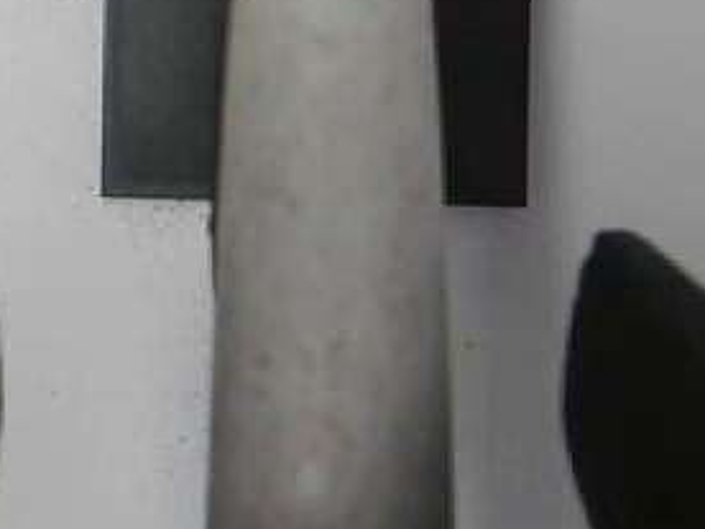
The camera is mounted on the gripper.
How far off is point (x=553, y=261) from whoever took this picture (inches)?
9.3 inches
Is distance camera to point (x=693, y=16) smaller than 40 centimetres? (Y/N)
Y
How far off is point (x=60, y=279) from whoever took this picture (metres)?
0.234 metres
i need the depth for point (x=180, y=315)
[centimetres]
23.6 centimetres
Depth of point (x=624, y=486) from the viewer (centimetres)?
11.1 centimetres
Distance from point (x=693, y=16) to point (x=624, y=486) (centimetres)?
14.2 centimetres
